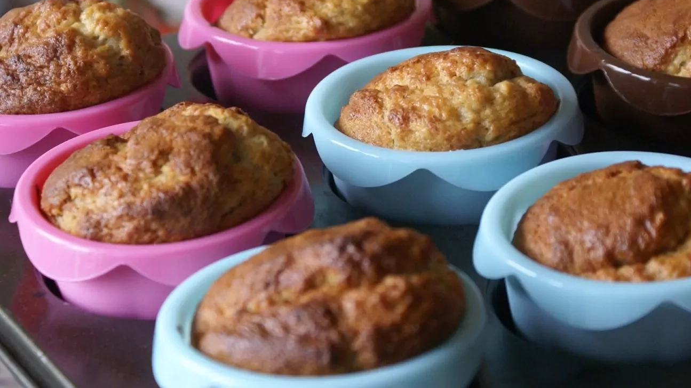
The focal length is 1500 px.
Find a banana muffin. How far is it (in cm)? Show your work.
Location: (333, 302)
Edges: (195, 325), (461, 281)
Size in the image = √((461 - 195)² + (325 - 281)²) = 270 px
Real size ≈ 6.5 cm
Distance = focal length × real size / size in the image = 1500 × 6.5 / 270 = 36.1 cm
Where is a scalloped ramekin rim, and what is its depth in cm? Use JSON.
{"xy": [634, 289], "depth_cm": 36.8}
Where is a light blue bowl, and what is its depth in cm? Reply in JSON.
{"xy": [624, 302], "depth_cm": 36.8}
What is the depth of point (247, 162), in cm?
42.6
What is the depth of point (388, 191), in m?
0.45
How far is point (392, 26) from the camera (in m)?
0.54
